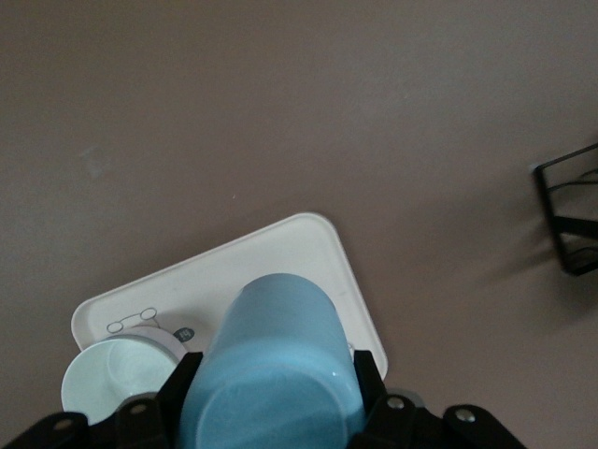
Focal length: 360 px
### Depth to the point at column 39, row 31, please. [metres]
0.355 m

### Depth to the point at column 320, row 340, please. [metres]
0.123 m

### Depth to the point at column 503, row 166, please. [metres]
0.390 m

